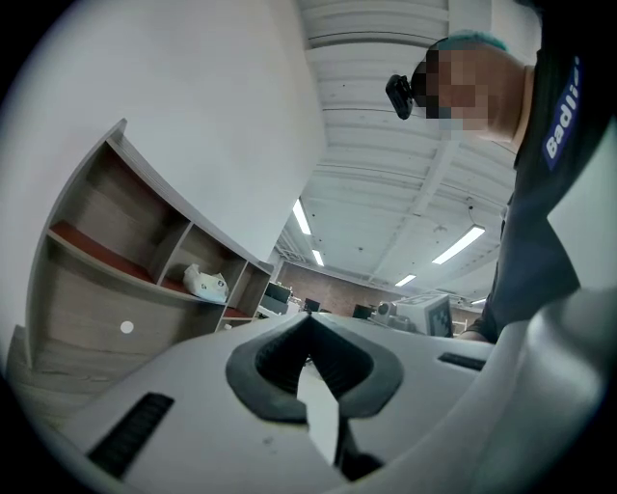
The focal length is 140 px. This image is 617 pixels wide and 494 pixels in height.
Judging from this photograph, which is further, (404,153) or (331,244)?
(331,244)

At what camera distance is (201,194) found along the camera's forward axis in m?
0.468

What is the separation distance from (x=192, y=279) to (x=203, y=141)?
19.69 inches

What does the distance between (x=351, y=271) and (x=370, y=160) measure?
4.255 meters

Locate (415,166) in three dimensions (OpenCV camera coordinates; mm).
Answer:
(1312, -972, 1436)

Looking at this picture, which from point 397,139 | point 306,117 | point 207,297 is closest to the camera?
point 207,297

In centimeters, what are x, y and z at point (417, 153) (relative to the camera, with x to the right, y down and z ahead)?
(126.2, -105.6, 128.7)

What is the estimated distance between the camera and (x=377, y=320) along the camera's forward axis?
0.180 meters

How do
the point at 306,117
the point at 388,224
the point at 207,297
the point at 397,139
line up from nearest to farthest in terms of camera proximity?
the point at 207,297
the point at 306,117
the point at 397,139
the point at 388,224

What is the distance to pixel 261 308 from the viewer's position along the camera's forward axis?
2604mm

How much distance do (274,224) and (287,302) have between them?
225.2 centimetres

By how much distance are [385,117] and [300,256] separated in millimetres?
4611

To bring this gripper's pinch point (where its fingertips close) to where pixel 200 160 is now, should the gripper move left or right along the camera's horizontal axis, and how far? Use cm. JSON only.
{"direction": "left", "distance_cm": 40.7}

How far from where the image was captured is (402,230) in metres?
2.399

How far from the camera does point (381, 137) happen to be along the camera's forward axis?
1.320 m

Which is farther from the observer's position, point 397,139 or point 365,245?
point 365,245

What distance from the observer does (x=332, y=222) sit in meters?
3.207

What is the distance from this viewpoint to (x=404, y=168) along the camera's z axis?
1529mm

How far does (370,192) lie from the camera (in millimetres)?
2108

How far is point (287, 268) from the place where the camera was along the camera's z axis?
571.5 centimetres

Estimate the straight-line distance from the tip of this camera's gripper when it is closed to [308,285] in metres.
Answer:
5.667

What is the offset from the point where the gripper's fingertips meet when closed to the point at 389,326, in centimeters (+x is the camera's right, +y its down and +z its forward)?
(9.6, 5.1, 4.8)

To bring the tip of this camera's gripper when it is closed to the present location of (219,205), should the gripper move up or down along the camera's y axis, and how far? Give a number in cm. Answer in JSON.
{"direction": "up", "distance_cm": 22.5}

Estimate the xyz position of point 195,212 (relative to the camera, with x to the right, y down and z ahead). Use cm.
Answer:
(-42.4, -12.0, 45.7)

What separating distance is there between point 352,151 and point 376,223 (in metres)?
1.523

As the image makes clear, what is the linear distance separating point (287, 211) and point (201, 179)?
73.3cm
